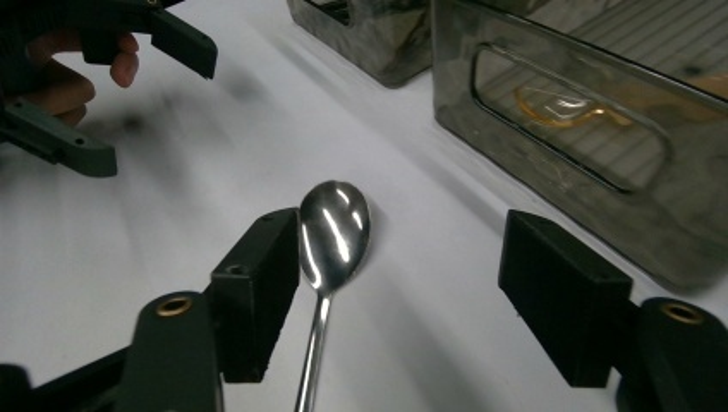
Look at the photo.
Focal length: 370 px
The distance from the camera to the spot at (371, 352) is 14.7 cm.
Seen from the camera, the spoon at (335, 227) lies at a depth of 16.9 cm.
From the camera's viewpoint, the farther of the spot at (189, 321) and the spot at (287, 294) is the spot at (287, 294).
